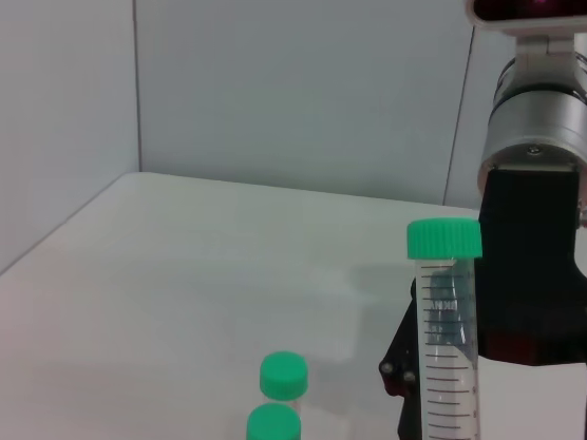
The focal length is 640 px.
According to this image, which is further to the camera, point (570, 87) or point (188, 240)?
point (188, 240)

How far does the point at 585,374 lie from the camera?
0.48 metres

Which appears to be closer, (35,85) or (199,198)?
(35,85)

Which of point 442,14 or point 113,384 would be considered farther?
point 442,14

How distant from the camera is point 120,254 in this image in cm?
59.3

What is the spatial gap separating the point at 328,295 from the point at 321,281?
0.082 feet

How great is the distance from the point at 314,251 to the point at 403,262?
0.09 metres

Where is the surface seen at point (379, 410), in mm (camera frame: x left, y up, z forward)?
(-57, -126, 429)

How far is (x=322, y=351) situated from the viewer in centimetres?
48.3

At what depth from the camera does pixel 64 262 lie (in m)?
0.57

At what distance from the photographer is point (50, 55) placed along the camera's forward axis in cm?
56.2

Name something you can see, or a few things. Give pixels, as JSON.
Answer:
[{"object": "test tube", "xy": [446, 366]}]

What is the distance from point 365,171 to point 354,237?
0.397ft

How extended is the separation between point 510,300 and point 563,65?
13.7cm

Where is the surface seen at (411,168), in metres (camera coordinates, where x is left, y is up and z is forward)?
(-0.137, 0.060, 0.746)

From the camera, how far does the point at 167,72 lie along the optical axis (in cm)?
74.4

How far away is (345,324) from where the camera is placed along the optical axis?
519 millimetres

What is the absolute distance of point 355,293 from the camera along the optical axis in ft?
1.85
